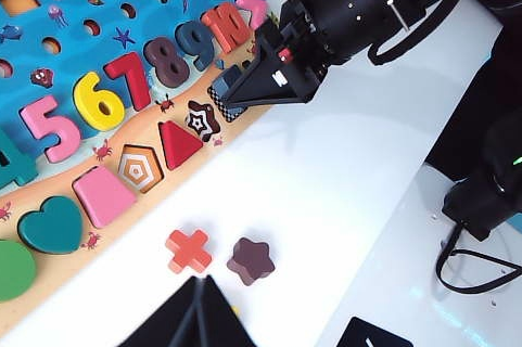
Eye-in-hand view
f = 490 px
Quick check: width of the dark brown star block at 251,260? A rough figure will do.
38 millimeters
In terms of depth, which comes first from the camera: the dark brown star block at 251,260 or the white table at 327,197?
the dark brown star block
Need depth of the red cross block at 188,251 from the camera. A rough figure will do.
389 millimeters
